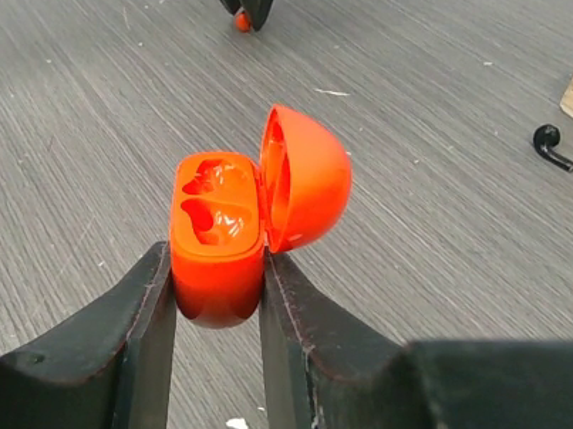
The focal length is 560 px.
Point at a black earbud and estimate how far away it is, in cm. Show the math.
Pixel: (550, 145)
Endpoints: (540, 125), (559, 167)
Span in the image = sqrt((559 - 540)^2 + (167 - 125)^2) = 46 px
Actual span: about 2.8 cm
Distance from the camera = focal length * actual span / span in the image = 560 * 2.8 / 46 = 34.1 cm
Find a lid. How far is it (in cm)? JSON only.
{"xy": [306, 175], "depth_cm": 11.3}
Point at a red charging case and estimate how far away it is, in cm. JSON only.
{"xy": [213, 254], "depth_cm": 11.2}
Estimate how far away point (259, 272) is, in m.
0.119
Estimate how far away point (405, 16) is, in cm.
45.8
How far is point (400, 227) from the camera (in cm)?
31.8
